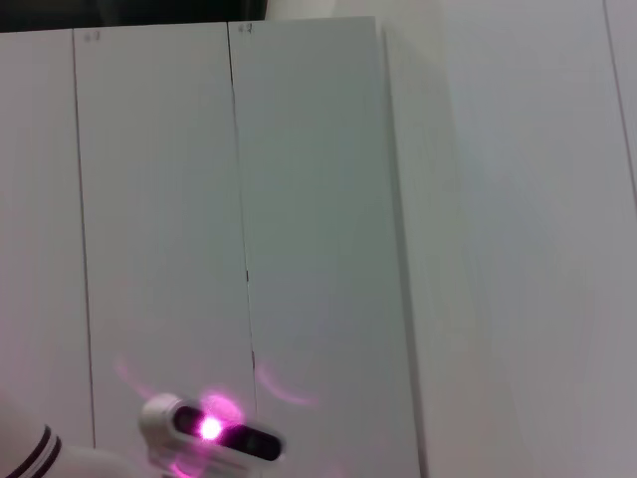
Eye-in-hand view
### Give me the depth of the point at column 432, row 198. Measure in metres.
1.18 m

### How far is the point at column 158, row 209 from where the picture was taken? Measure in metres.
1.36 m

### Give the 3D distance separating the point at column 158, row 209 and the point at column 72, row 72. Measure in metres.
0.37 m

### Any idea how far the point at column 432, row 198 is from the point at column 530, row 291? Measure in metres.
0.39 m

### what is distance of the point at column 72, row 72 to the camera
Measure in metres.
1.38 m

### How far is the point at column 313, row 234 from where the picture was taken? Measure in metres.
1.39 m

### The point at column 530, row 291 or the point at column 309, row 129, which one's closer?
the point at column 530, row 291

